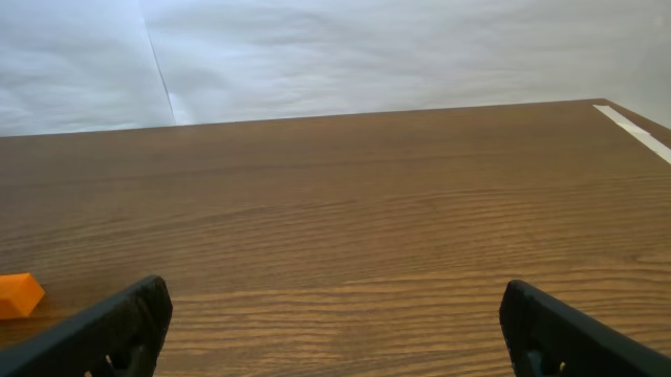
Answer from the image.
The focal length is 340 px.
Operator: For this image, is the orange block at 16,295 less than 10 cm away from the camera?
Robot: no
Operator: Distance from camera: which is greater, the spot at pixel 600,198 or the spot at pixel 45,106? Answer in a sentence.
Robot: Between the spot at pixel 600,198 and the spot at pixel 45,106, the greater distance from the camera belongs to the spot at pixel 45,106.
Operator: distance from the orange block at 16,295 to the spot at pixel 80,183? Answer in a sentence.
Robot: The orange block at 16,295 and the spot at pixel 80,183 are 22.5 cm apart.
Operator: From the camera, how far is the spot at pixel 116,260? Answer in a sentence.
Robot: The distance from the camera to the spot at pixel 116,260 is 34.4 cm.
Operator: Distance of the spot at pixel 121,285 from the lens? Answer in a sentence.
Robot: As far as I can tell, the spot at pixel 121,285 is 31.6 cm from the camera.
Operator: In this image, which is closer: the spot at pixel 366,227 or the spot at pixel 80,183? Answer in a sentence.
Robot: Checking the spot at pixel 366,227 against the spot at pixel 80,183, the one with less depth is the spot at pixel 366,227.
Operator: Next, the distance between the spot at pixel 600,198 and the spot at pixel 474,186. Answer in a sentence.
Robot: The Euclidean distance from the spot at pixel 600,198 to the spot at pixel 474,186 measures 13.8 cm.
